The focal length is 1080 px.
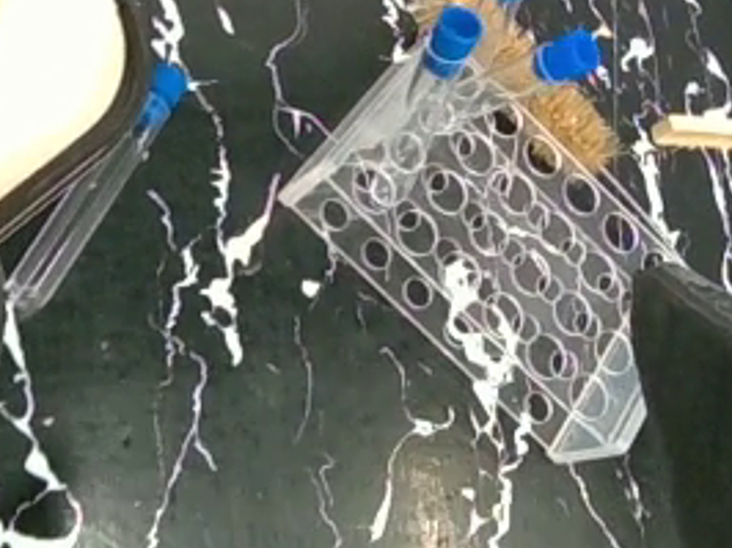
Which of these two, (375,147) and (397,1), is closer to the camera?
(375,147)

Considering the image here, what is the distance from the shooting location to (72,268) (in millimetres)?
314

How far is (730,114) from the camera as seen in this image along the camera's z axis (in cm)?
45.9

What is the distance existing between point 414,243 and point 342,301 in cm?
3.4

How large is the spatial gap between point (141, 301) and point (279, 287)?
0.147 feet

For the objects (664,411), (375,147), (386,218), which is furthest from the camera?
(386,218)

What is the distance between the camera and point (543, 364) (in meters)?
0.378

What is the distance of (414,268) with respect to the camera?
365 mm

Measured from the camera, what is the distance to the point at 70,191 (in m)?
0.312

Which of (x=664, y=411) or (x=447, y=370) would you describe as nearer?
(x=664, y=411)

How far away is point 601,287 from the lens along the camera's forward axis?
39.9 cm

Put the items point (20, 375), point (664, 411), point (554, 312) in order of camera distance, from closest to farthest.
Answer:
point (664, 411) < point (20, 375) < point (554, 312)

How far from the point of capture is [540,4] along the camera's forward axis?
0.425 metres

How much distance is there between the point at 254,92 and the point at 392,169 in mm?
53

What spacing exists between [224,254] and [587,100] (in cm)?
15.2

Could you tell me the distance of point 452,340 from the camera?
365 mm

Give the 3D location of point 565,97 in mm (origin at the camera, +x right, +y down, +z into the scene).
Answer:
(73, -65, 393)

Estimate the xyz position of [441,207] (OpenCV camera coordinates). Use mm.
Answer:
(26, -24, 374)

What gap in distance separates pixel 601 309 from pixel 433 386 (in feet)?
0.250

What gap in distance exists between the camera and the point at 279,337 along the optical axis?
0.338 meters

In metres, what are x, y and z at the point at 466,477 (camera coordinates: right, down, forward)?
(0.032, 0.064, 0.356)

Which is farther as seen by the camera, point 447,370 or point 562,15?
point 562,15
